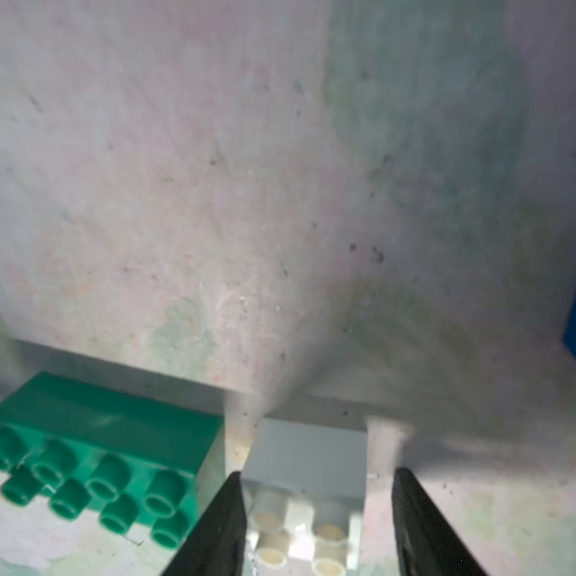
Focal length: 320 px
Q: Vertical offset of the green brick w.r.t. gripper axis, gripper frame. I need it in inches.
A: up by 0.5
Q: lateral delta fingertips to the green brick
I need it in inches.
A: left by 2.0
